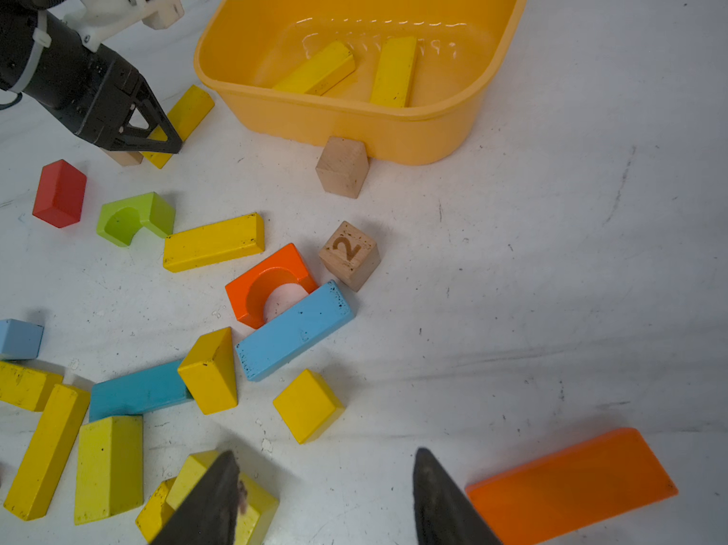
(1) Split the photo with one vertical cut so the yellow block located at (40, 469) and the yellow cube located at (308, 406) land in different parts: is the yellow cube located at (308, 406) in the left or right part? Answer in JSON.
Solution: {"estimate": "right"}
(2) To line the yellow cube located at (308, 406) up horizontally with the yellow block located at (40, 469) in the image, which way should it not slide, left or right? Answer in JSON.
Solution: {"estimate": "right"}
